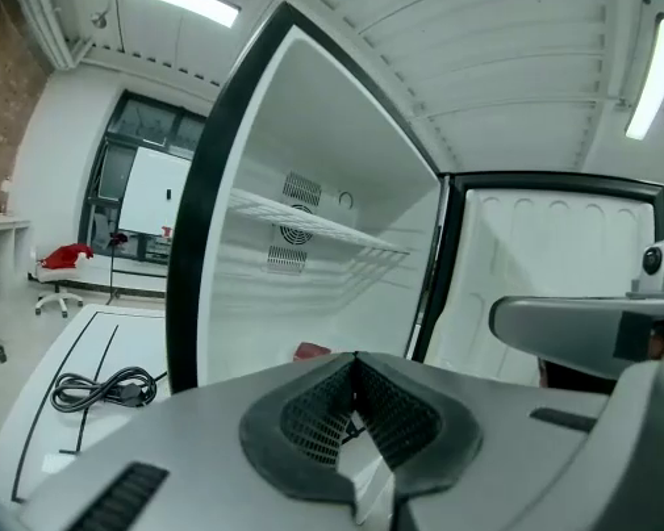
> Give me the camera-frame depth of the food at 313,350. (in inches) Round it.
15in.
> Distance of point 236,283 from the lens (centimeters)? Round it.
34cm.
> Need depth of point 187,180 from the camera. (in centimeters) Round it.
11cm.
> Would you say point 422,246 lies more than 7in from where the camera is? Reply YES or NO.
YES.
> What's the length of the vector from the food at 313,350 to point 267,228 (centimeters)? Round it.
25cm.
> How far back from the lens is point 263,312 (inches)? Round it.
15in.
